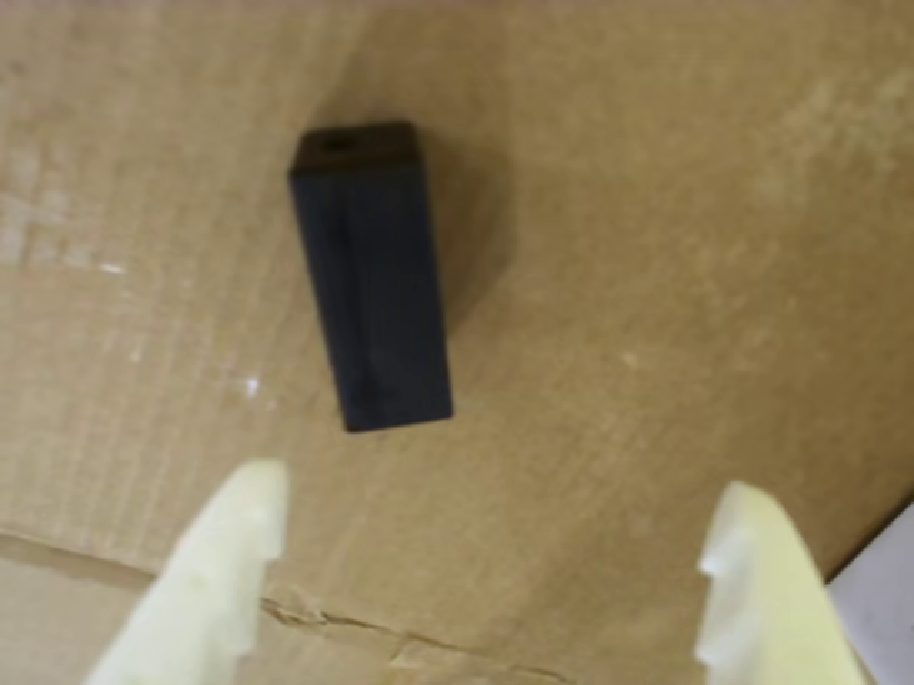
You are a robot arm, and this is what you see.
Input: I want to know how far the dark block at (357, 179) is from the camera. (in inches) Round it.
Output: Around 5in.
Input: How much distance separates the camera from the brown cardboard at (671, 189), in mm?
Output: Around 157mm.
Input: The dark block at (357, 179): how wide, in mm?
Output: Around 14mm.
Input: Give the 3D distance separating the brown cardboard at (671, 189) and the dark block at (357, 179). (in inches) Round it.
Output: Around 2in.
